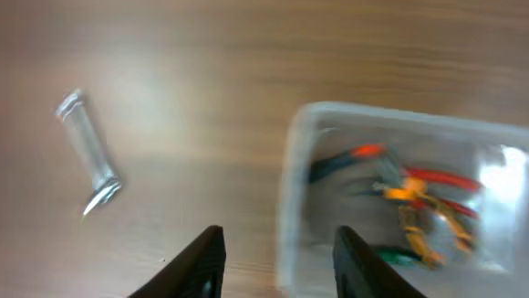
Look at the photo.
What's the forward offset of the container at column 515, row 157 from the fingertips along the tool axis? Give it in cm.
25.0

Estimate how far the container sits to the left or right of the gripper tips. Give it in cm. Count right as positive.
29.5

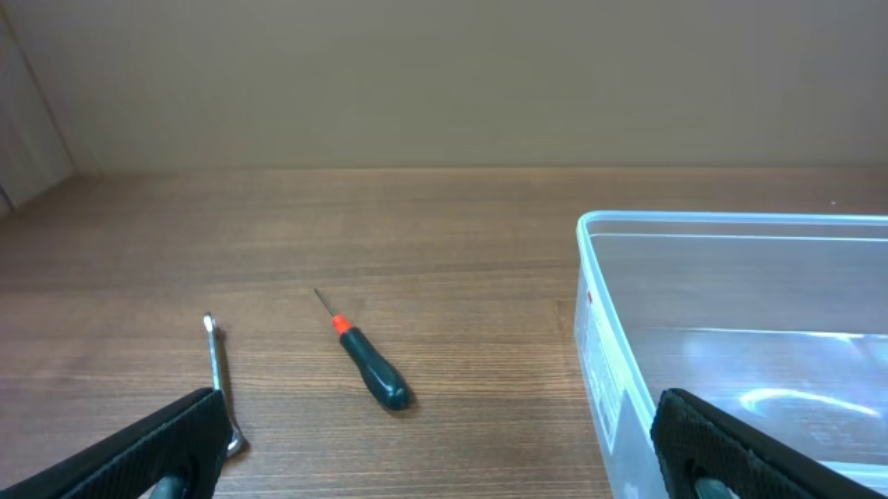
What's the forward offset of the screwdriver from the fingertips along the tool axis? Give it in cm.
15.7

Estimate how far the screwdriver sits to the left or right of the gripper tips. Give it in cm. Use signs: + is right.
-4.0

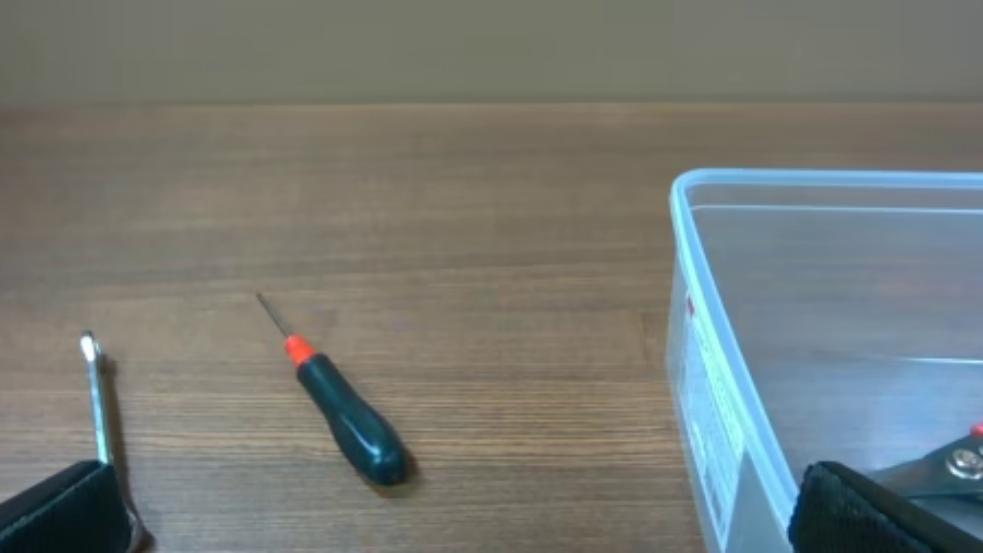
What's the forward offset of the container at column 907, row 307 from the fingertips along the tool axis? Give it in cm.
21.1

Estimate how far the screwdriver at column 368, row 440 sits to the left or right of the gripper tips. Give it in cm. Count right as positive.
-3.9

